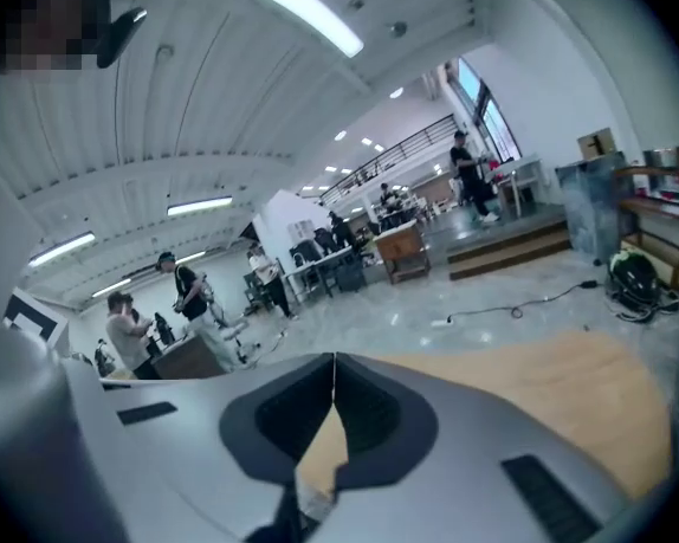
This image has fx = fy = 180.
<question>Which of the surface at 388,335 and the surface at 284,323 is the camera farther from? Answer in JSON.</question>
<answer>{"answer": "surface at 284,323"}</answer>
<question>How far away does the surface at 314,343 sit from the point where this was shot (m)? Round it. Answer in JSON.</question>
<answer>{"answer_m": 2.0}</answer>
<question>Which of the surface at 473,222 and the surface at 217,144 is at the front, depth-wise? Answer in JSON.</question>
<answer>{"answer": "surface at 217,144"}</answer>
<question>what is distance of the surface at 196,150 to the camera
In m, please. Round it. Answer in JSON.</question>
<answer>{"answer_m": 1.7}</answer>
<question>The surface at 383,331 is how far from the camera (m)? Round it. Answer in JSON.</question>
<answer>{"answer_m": 1.6}</answer>
